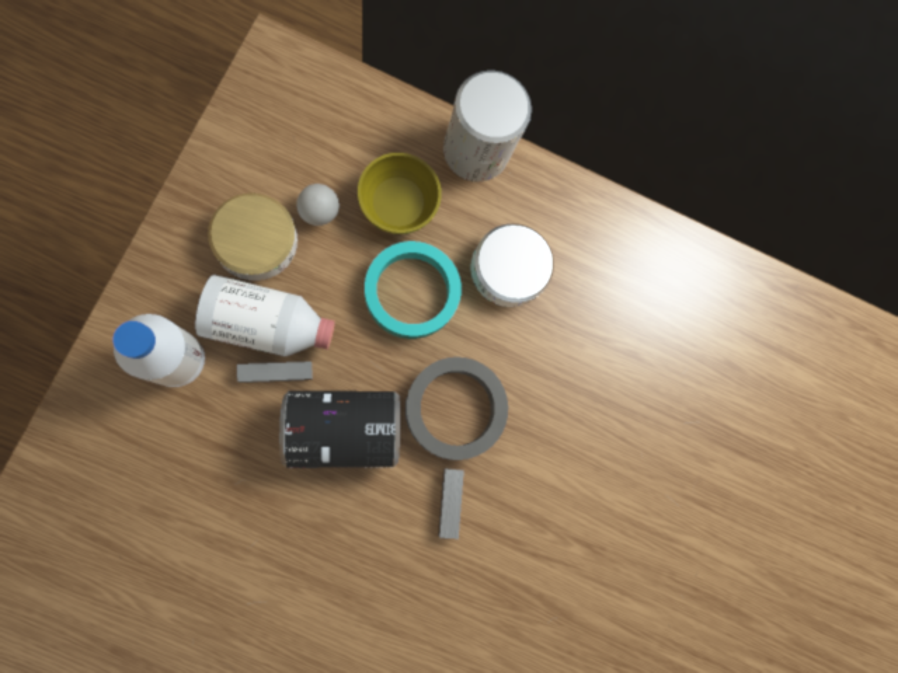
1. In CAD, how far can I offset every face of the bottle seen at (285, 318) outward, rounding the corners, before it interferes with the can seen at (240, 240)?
approximately 1cm
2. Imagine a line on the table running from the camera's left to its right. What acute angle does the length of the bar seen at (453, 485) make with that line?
approximately 85 deg
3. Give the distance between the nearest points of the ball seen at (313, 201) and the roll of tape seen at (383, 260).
approximately 6cm
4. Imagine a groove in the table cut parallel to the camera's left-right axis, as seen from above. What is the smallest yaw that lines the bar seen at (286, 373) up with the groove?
approximately 3 deg
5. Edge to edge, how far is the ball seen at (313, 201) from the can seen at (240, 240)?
approximately 1cm
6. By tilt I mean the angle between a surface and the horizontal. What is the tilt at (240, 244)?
approximately 0 deg
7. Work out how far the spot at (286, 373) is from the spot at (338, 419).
approximately 9cm
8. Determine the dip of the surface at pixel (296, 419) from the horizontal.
approximately 12 deg
